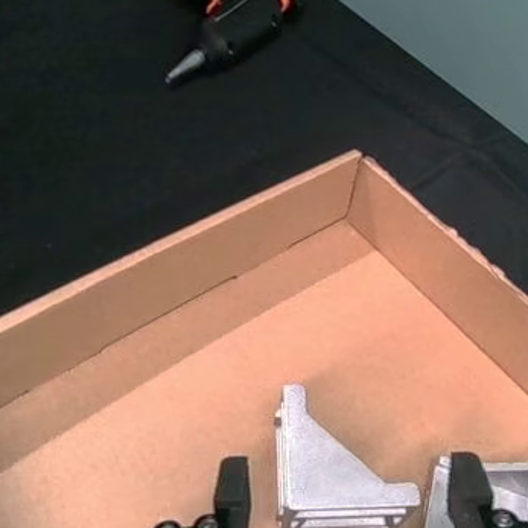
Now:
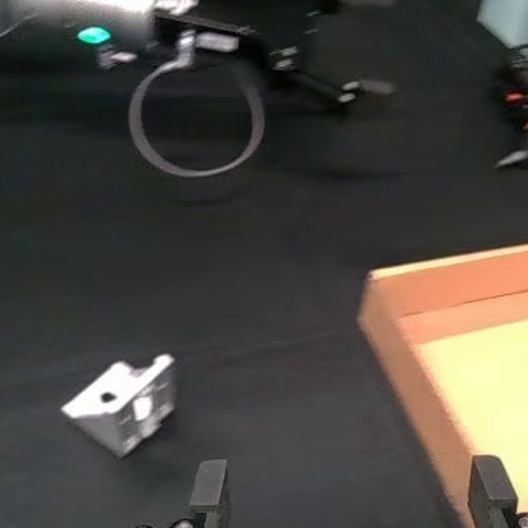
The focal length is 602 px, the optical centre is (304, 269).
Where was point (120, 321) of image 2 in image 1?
out of view
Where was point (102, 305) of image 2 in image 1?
out of view
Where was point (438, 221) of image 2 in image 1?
[72, 197]
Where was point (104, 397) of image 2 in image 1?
out of view
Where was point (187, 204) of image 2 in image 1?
out of view
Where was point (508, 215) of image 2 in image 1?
[187, 157]
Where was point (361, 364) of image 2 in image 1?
out of view
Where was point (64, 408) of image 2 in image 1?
out of view
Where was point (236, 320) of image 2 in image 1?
out of view
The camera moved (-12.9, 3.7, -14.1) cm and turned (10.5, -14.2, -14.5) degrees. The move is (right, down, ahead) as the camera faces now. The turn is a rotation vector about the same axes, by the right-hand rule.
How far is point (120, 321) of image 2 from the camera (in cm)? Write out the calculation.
In image 1: out of view, so can't triangulate
Estimated depth: about 33.4 cm
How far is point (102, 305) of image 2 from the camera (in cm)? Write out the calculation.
In image 1: out of view, so can't triangulate
Estimated depth: about 34.1 cm
